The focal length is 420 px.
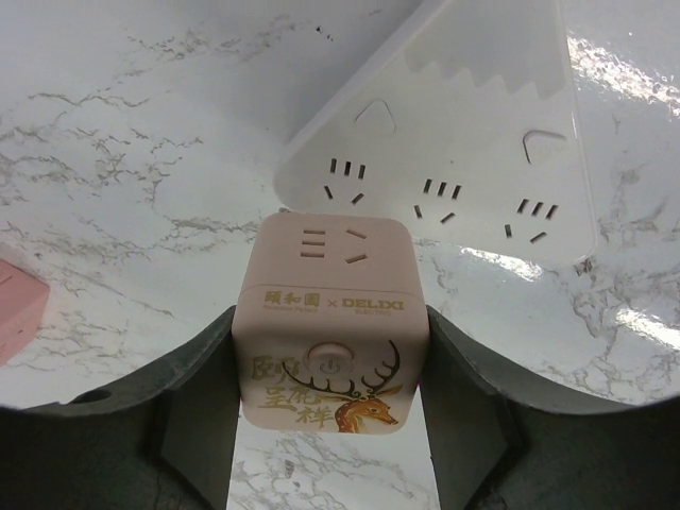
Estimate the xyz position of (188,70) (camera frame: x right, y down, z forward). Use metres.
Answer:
(-0.074, -0.092, 0.204)

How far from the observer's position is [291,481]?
36.3cm

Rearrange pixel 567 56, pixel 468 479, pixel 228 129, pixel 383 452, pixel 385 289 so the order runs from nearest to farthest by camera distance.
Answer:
pixel 468 479 < pixel 385 289 < pixel 567 56 < pixel 228 129 < pixel 383 452

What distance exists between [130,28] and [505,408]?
0.227 metres

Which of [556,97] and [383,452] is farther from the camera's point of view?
[383,452]

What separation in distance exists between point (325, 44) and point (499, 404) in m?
0.175

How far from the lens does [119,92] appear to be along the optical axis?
0.214 meters

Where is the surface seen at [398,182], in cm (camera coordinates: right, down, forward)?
(2.6, -3.2, 18.1)

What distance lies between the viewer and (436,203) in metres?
0.184

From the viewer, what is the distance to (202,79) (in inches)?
8.06

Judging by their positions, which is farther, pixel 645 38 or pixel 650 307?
pixel 650 307

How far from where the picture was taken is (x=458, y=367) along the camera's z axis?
0.091 metres

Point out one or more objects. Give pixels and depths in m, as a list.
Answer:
- cube [332, 319]: 0.113 m

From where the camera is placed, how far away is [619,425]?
4.4cm

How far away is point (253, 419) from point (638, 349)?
235 mm

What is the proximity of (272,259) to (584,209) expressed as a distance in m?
0.137

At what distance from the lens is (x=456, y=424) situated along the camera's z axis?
0.093 meters

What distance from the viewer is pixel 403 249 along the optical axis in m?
0.136
